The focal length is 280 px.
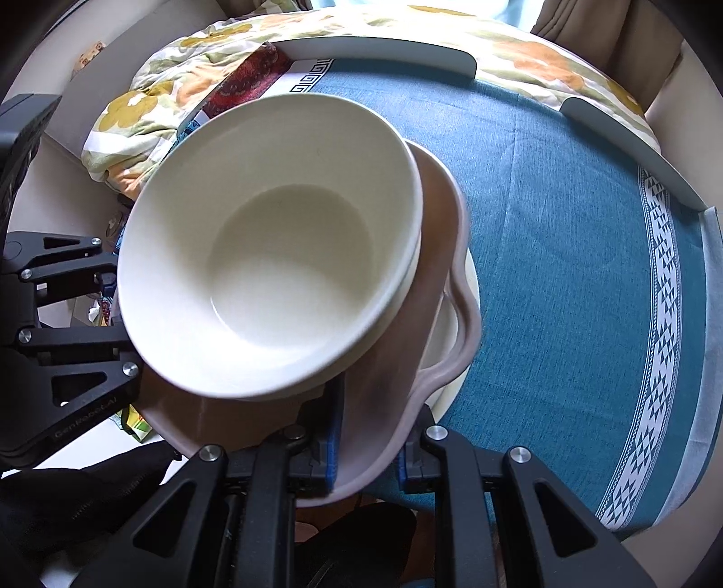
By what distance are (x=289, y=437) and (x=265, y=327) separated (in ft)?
0.169

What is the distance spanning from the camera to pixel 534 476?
0.177ft

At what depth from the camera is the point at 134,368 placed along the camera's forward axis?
0.079 metres

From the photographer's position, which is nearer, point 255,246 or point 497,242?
point 255,246

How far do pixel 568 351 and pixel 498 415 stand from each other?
0.068m

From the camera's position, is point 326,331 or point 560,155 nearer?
point 326,331

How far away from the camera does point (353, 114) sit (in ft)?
0.273

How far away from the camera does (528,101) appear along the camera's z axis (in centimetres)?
19.8

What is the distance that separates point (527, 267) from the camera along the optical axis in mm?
166

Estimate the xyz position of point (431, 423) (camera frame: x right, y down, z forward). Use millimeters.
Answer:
(22, 38, 83)

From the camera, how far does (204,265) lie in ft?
0.387

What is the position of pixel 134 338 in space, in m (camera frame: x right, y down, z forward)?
(-0.077, 0.010, 0.070)

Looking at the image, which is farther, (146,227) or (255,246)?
(255,246)

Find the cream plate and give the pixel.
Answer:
(442, 335)

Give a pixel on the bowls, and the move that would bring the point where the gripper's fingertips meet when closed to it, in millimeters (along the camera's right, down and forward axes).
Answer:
[280,253], offset (-37, -60, -11)

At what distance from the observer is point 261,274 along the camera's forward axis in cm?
11.7

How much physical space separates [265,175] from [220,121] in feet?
0.120

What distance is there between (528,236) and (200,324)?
0.209 m

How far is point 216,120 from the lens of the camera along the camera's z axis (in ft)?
0.282
